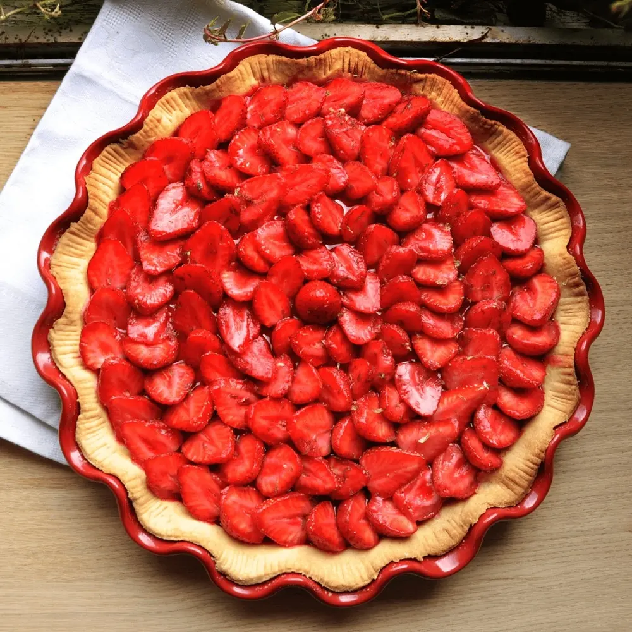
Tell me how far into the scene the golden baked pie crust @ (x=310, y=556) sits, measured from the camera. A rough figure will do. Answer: The camera is 55 centimeters from the golden baked pie crust @ (x=310, y=556).
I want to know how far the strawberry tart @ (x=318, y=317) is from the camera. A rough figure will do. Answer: Depth: 56 centimeters.
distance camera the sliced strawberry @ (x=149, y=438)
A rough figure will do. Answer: Estimated at 55 centimeters.
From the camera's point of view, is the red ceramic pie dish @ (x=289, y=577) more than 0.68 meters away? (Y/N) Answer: N
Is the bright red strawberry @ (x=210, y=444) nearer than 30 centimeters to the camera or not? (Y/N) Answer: N
